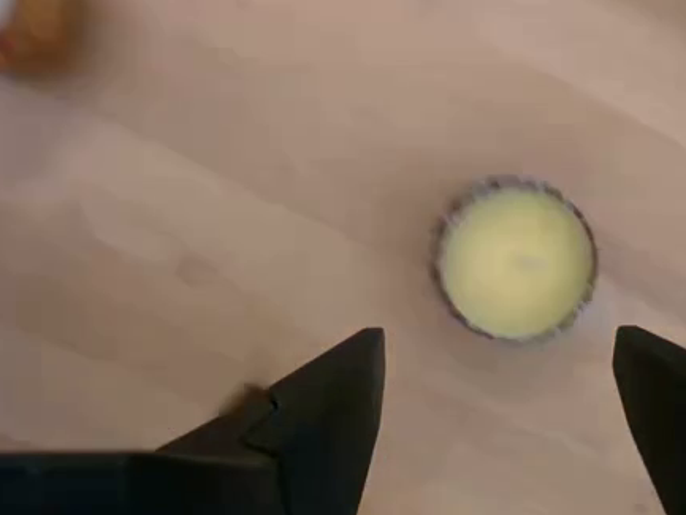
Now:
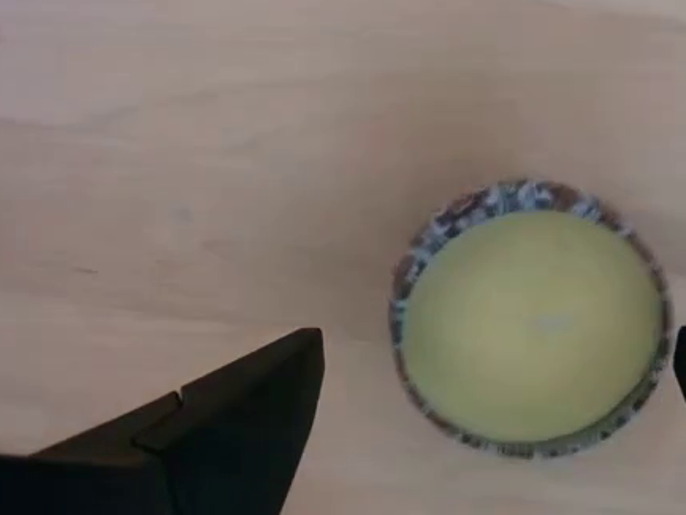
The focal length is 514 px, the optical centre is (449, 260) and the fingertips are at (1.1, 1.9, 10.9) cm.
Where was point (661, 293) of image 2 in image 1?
[594, 260]
